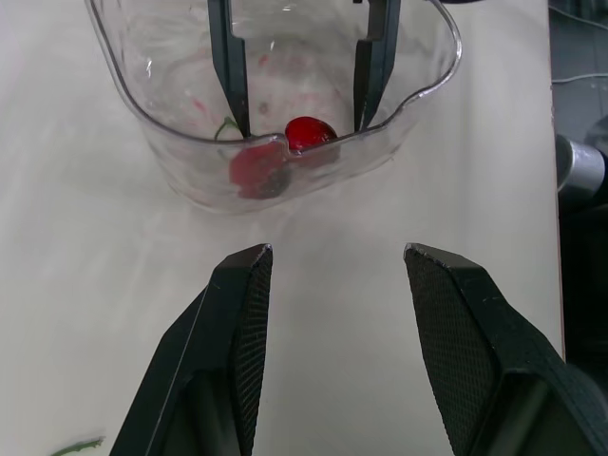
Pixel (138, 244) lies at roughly 19.8 centimeters from the camera.
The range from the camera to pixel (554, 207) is 23.4 centimeters.
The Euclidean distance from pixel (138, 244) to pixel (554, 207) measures 24.9 centimeters.
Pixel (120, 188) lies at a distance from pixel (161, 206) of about 2.6 centimeters.
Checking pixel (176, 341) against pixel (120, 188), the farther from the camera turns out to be pixel (120, 188).
